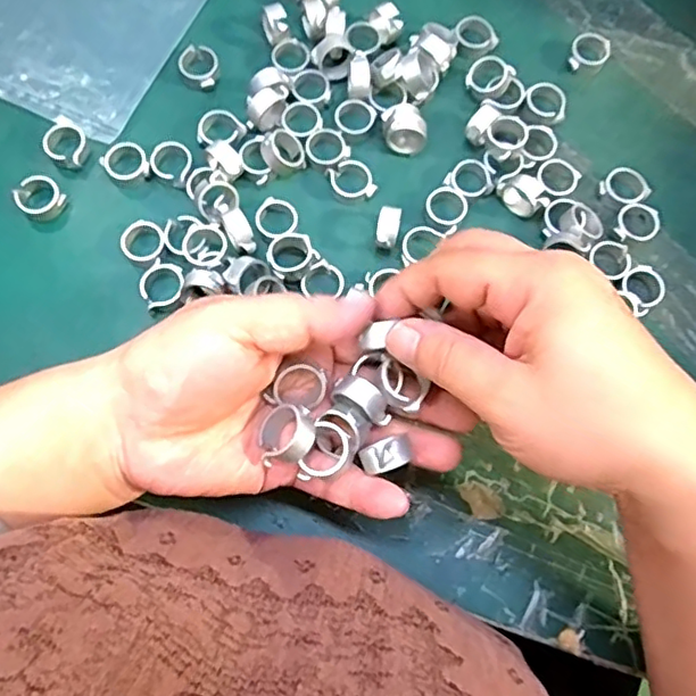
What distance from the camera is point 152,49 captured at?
13.81 inches

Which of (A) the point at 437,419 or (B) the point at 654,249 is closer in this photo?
(A) the point at 437,419

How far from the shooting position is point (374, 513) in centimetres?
23.6

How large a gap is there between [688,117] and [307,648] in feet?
1.09

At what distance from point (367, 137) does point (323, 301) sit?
14.4 centimetres

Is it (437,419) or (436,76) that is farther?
(436,76)

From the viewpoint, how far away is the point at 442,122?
1.151 feet

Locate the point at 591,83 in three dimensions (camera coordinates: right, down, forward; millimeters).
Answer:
(135, -146, 358)

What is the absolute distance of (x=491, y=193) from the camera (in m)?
0.33

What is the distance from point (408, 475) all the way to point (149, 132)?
0.22 m

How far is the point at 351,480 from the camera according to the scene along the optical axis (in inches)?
9.62

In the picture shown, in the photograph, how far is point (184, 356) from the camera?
0.22m

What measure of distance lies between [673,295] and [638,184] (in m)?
0.06

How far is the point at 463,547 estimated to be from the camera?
11.38 inches

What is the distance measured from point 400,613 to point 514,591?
85 mm

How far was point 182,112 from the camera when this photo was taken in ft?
1.13

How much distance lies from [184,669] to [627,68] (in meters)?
0.36

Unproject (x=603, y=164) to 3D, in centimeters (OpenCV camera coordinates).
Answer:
(13.7, -9.8, 34.6)

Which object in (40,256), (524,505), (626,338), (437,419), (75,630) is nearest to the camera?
(75,630)

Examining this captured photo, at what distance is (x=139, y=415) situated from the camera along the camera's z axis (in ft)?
0.74

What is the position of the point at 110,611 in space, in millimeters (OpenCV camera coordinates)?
(-64, 71, 175)

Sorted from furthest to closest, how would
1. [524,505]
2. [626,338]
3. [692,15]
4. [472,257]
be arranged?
[692,15] → [524,505] → [472,257] → [626,338]

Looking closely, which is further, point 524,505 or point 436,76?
point 436,76
